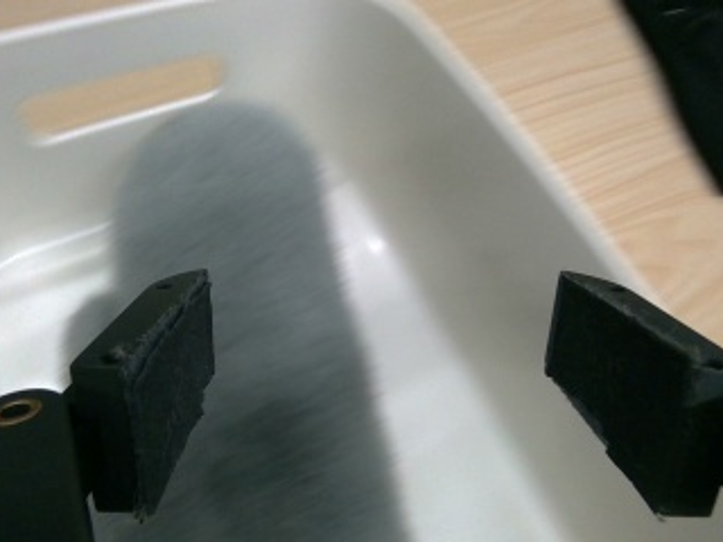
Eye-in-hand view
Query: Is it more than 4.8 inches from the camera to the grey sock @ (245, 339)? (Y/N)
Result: Y
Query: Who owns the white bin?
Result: Can't tell from the photo.
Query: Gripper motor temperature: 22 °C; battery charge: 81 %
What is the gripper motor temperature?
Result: The gripper motor temperature is 22 °C.
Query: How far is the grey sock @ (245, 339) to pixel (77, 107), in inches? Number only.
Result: 6.0
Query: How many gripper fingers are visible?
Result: Two.
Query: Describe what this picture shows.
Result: A fuzzy grey item lies in a white plastic bin on a light wooden surface, seen between two black gripper fingers, with something black at the top right.
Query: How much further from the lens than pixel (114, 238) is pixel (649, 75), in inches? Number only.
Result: 4.5
